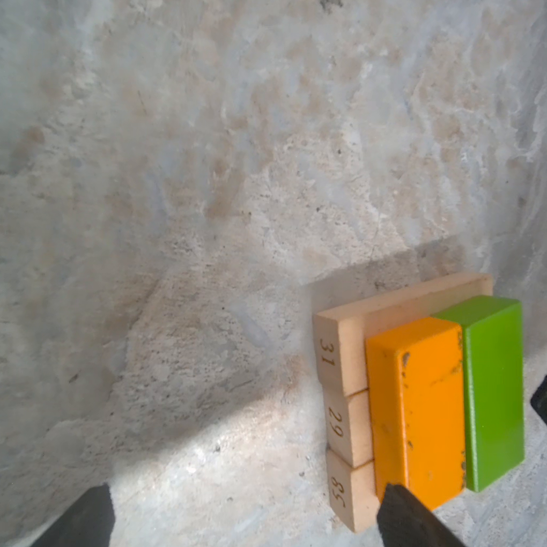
- If the camera wanted to lean toward the green bar near column 494, row 384, which way would it lean, left or right?
- right
- To line up the gripper with the orange bar near column 416, row 407, which way, right or left, should the orange bar near column 416, row 407 be moved in the camera's view?
- left
- If the gripper must move away from the orange bar near column 416, row 407, should it shift right or left in this view?
- left
